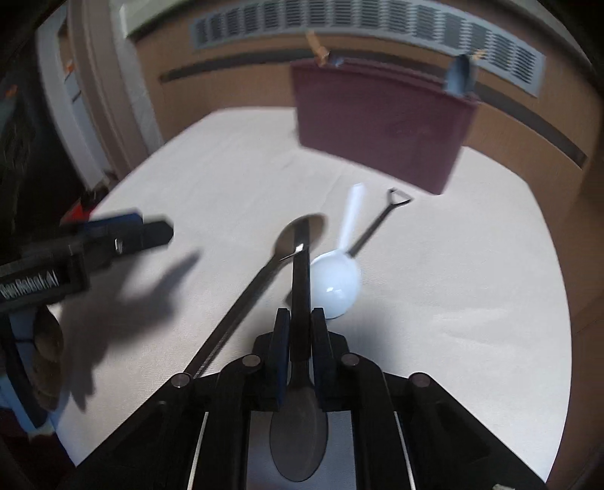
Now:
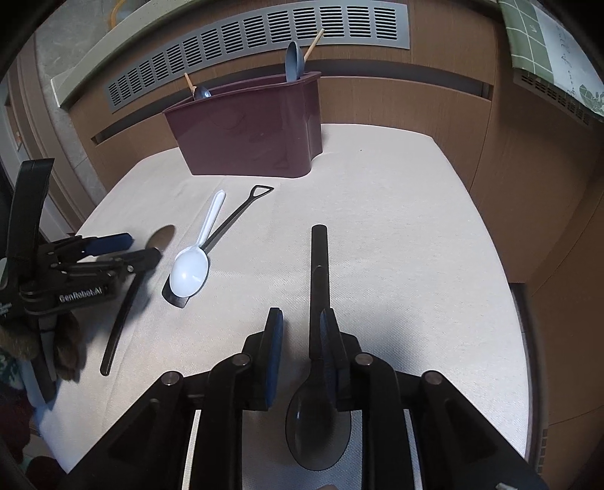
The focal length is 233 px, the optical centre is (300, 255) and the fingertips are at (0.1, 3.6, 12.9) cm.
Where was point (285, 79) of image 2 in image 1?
[446, 88]
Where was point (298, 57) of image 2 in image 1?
[471, 76]
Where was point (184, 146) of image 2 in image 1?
[303, 112]
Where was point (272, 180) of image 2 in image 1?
[407, 187]
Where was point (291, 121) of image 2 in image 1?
[450, 137]
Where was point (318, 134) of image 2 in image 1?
[455, 155]
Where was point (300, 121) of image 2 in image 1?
[458, 140]
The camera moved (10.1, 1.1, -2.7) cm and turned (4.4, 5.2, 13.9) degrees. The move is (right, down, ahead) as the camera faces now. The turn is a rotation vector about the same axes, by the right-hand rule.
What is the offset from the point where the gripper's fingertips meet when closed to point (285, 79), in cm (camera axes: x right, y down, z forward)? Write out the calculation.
In image 1: (446, 88)
Lens distortion: too large to triangulate
Depth by eye ≈ 21.3 cm
Right of the camera ≈ -1.8 cm
Down from the camera ≈ -20.4 cm
From the fingertips = (right, down, depth) - fingertips = (-1.8, -20.4, 21.3) - (0.1, 3.6, 12.9) = (-1.9, -24.0, 8.4) cm
Would the fingertips close on that exact spot? no
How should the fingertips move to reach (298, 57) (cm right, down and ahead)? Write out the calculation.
In image 1: (471, 76)
Lens distortion: too large to triangulate
Depth by eye ≈ 16.7 cm
Right of the camera ≈ -0.2 cm
Down from the camera ≈ -19.4 cm
From the fingertips = (right, down, depth) - fingertips = (-0.2, -19.4, 16.7) - (0.1, 3.6, 12.9) = (-0.3, -23.0, 3.8) cm
Would the fingertips close on that exact spot? no
